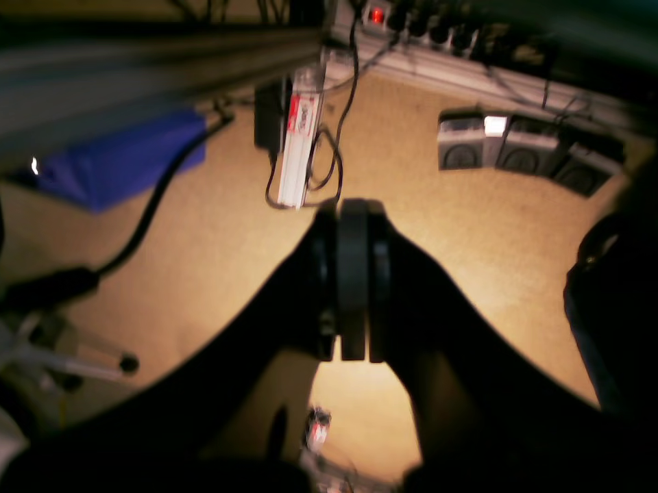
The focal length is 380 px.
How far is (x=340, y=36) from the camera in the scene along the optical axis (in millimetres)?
696

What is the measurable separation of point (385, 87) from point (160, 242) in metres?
0.801

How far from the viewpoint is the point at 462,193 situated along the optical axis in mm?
867

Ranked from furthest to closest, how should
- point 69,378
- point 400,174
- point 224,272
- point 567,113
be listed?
point 69,378
point 224,272
point 400,174
point 567,113

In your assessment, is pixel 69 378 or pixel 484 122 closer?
pixel 484 122

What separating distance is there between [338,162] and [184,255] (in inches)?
22.80

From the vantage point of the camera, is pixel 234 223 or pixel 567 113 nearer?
pixel 567 113

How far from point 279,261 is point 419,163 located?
485mm

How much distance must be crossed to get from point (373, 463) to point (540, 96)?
4.541ft

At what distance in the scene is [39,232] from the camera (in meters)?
1.293

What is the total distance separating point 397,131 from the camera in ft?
2.750

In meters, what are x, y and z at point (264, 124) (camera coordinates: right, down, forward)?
(-0.139, -0.269, 0.846)

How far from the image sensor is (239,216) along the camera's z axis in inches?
41.69

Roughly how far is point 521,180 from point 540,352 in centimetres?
52.5

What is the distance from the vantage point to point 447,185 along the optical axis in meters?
0.868

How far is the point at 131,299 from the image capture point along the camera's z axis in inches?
52.42

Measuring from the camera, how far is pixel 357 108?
2.741ft

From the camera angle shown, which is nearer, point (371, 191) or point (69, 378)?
point (371, 191)

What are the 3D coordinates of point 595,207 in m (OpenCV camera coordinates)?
(0.607, -0.090, 0.803)

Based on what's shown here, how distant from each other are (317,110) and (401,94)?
0.611ft

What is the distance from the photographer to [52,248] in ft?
4.318

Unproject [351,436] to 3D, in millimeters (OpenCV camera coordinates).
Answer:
(86, 705, 1388)

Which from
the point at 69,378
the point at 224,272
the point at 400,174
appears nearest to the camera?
the point at 400,174
